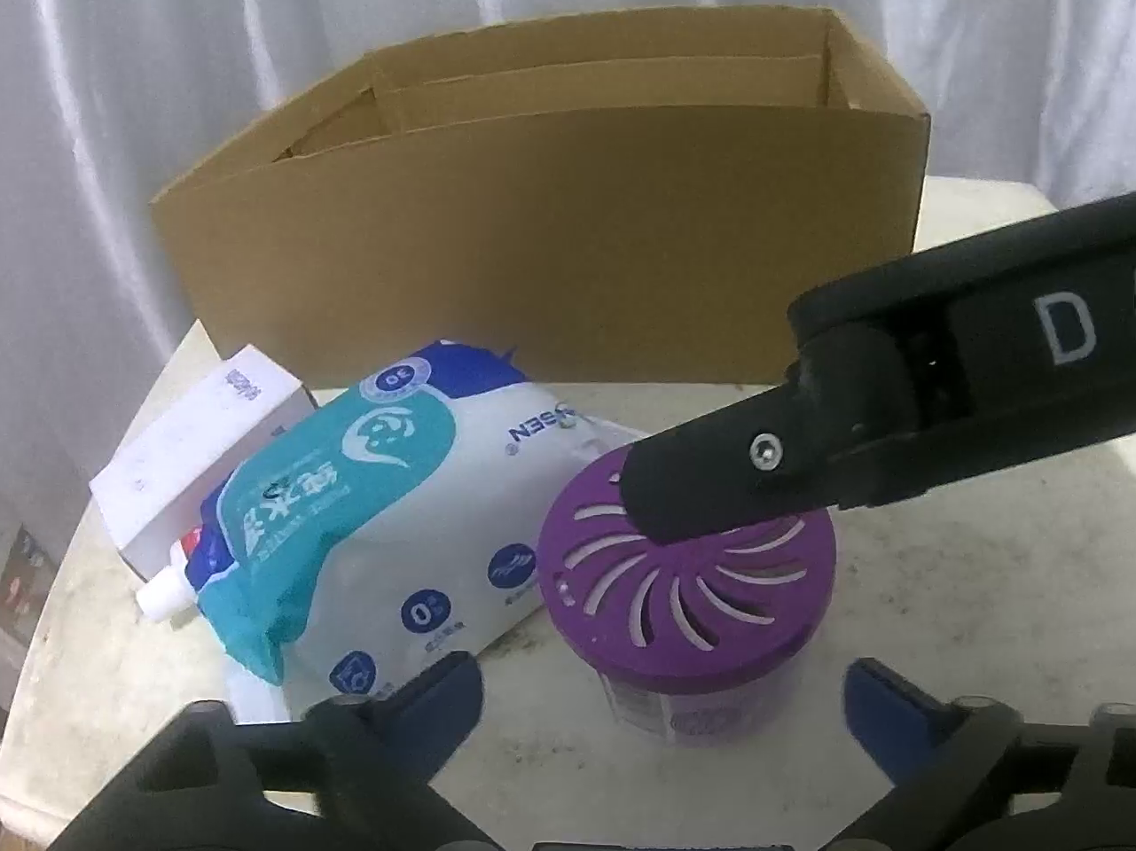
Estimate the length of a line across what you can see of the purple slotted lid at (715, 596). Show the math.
Physical span ≈ 6.3 cm
Endpoints: (537, 540), (816, 628)
Apparent span = sqrt((816 - 537)^2 + (628 - 540)^2) = 293 px
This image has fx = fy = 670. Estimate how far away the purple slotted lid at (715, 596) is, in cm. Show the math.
Depth = focal length * physical span / apparent span = 670 * 6.3 / 293 = 14.4 cm
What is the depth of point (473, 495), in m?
0.15
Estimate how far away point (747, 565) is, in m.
0.14
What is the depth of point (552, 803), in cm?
15.7
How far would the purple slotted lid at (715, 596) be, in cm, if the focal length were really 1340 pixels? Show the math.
Depth = focal length * physical span / apparent span = 1340 * 6.3 / 293 = 28.8 cm
